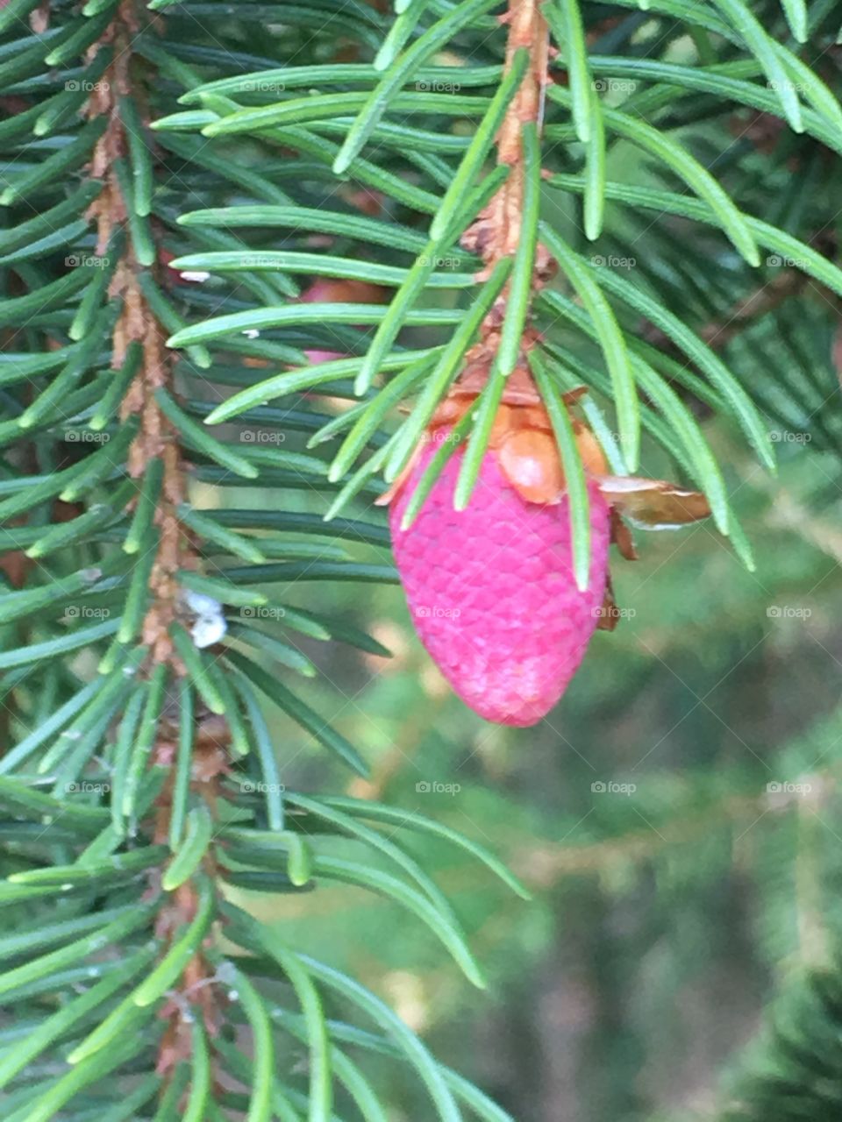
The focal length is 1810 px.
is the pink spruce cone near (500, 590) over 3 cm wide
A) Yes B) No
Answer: B) No
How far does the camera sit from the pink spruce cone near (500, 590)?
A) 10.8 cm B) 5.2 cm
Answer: A) 10.8 cm
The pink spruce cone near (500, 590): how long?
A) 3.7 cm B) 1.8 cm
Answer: B) 1.8 cm
